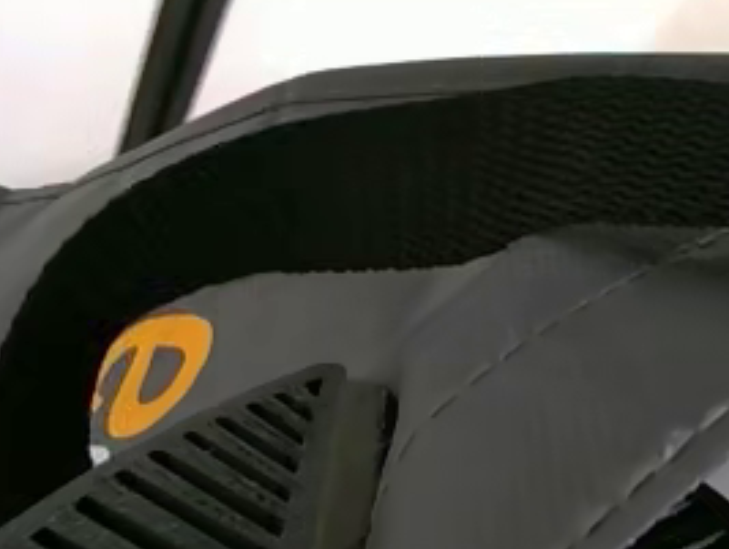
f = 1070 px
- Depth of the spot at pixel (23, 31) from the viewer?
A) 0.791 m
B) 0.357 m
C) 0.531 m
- C
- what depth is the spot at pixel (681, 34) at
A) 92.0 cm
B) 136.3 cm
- A
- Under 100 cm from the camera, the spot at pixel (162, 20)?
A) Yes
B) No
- A
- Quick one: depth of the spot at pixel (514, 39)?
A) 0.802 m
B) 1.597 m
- A
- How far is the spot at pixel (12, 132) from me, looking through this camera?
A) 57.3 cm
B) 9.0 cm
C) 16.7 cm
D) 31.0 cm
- A
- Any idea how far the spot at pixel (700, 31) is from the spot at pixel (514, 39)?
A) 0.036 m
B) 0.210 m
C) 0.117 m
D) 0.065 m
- B
